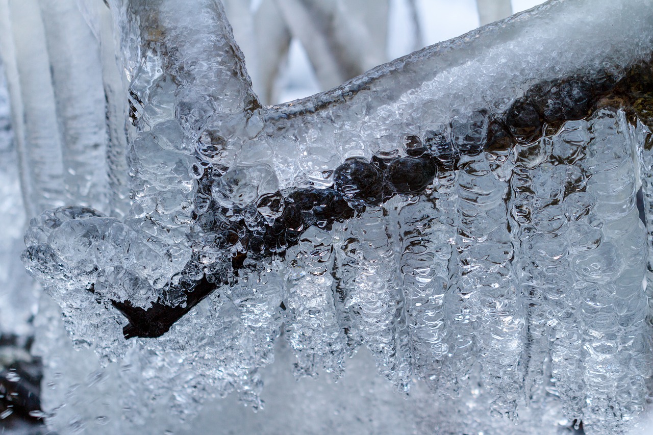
The icicle seen at (490, 281) is how far from the camera? Answer: About 13.2 inches.
Tell me the distance between the surface at (121, 278) and the icicle seen at (490, 281). Answer: About 5.5 inches.
Estimate the camera's range to the surface at (570, 10). Answer: About 12.4 inches.
For the log: distance between the surface at (570, 10) and the surface at (524, 45)? Answer: About 0.9 inches.
Looking at this photo, what's the depth of the surface at (484, 219)? Answer: About 12.8 inches.
Depth reading at the surface at (121, 278)? Answer: About 12.7 inches.
